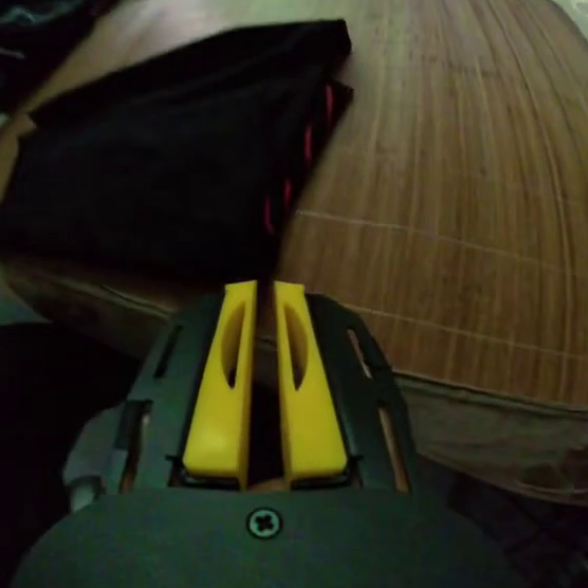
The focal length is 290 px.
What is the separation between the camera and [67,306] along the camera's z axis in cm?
28.5

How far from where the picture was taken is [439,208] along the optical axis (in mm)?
201

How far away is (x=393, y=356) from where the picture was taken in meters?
0.180

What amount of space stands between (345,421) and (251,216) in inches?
6.74

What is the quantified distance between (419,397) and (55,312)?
439 millimetres

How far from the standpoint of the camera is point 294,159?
21.5 cm

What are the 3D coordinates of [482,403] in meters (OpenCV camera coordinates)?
(0.124, 0.070, 0.162)

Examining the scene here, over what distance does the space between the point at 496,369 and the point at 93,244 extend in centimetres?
34.5

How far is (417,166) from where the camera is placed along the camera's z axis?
0.213m

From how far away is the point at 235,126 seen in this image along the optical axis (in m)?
0.238

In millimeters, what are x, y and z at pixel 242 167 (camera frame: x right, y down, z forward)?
(-40, -102, 222)

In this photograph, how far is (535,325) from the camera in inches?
6.54

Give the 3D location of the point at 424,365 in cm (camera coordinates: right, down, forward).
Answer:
(8.4, 4.5, 17.5)

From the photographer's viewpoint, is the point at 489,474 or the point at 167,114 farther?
the point at 167,114

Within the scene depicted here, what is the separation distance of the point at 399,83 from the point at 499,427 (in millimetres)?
310

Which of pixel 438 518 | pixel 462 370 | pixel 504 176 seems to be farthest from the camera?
pixel 504 176

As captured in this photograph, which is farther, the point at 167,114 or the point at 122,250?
the point at 167,114

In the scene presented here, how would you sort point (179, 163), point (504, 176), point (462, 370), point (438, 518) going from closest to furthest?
point (438, 518), point (462, 370), point (504, 176), point (179, 163)

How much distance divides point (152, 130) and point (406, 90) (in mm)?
263

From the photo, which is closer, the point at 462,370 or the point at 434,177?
the point at 462,370

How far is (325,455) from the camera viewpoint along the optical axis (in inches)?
2.44

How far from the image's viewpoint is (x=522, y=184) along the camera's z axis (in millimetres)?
193

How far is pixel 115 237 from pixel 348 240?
0.660 feet
